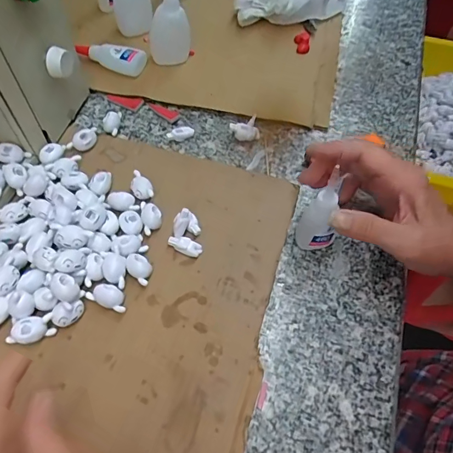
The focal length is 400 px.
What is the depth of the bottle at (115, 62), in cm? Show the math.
Edges: (75, 49), (145, 65)
True span ≈ 8.3 cm
Span in the image = √((145 − 75)² + (65 − 49)²) = 72 px
Depth = focal length × true span / span in the image = 400 × 8.3 / 72 = 46.1 cm
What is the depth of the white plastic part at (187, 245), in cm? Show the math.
Edges: (169, 237), (201, 253)
True span ≈ 3.1 cm
Span in the image = √((201 − 169)² + (253 − 237)²) = 36 px
Depth = focal length × true span / span in the image = 400 × 3.1 / 36 = 34.4 cm
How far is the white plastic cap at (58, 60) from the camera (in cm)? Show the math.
Edges: (59, 46), (59, 78)
True span ≈ 2.9 cm
Span in the image = 78 − 46 = 32 px
Depth = focal length × true span / span in the image = 400 × 2.9 / 32 = 36.2 cm
